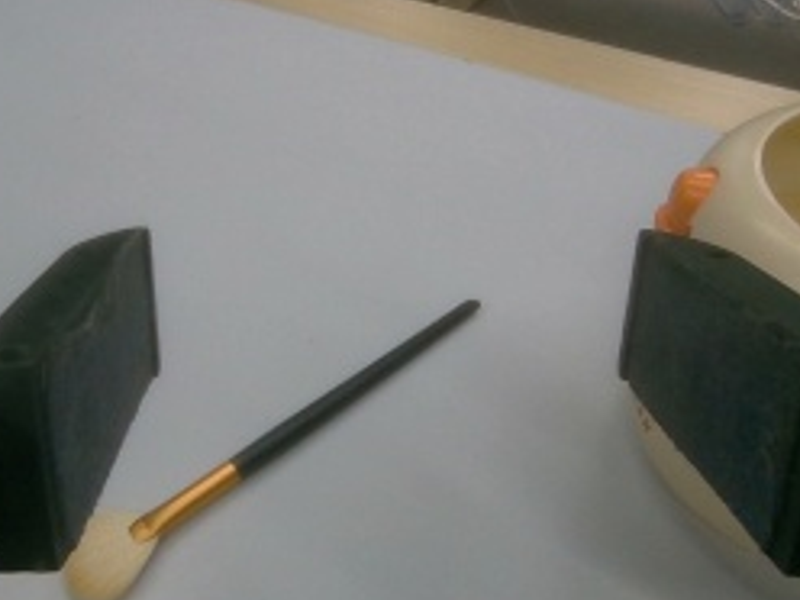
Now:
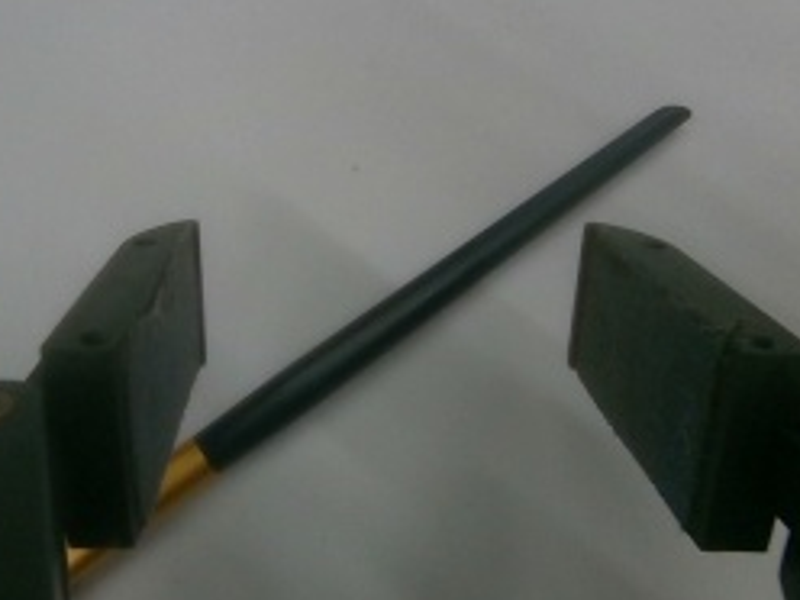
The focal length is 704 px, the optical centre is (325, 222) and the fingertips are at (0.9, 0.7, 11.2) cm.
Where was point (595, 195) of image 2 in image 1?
[436, 341]
